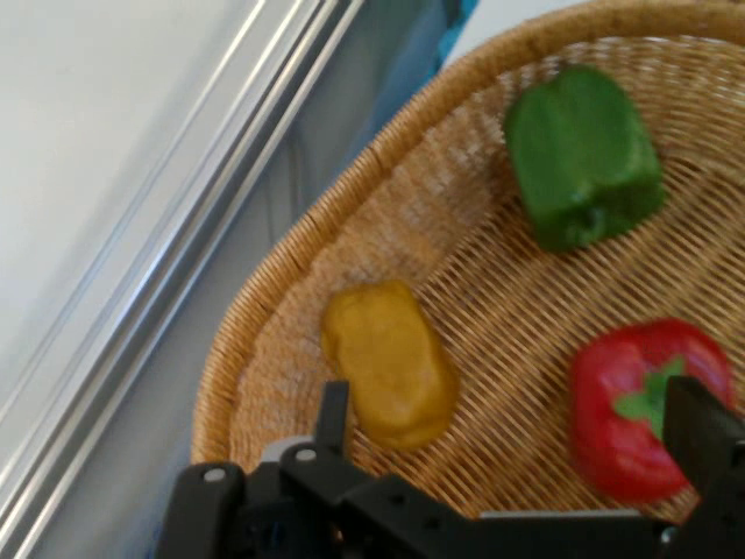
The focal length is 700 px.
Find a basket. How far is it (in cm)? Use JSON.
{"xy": [425, 210], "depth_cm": 38.9}
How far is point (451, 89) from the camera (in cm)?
36.1
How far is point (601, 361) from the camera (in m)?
0.30
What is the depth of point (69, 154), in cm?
50.5
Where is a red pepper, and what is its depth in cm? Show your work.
Position in the image: (622, 372)
Endpoints: (652, 322), (652, 500)
Size in the image = 500 - 322 = 178 px
Physical size ≈ 7.3 cm
Depth = focal length · physical size / size in the image = 700 · 7.3 / 178 = 28.7 cm
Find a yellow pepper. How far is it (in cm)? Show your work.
Position in the image: (384, 348)
Endpoints: (352, 288), (428, 440)
Size in the image = √((428 - 352)² + (440 - 288)²) = 170 px
Physical size ≈ 8.4 cm
Depth = focal length · physical size / size in the image = 700 · 8.4 / 170 = 34.6 cm
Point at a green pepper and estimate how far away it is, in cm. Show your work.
Position in the image: (586, 163)
Endpoints: (554, 79), (610, 236)
Size in the image = √((610 - 554)² + (236 - 79)²) = 167 px
Physical size ≈ 8.3 cm
Depth = focal length · physical size / size in the image = 700 · 8.3 / 167 = 34.8 cm
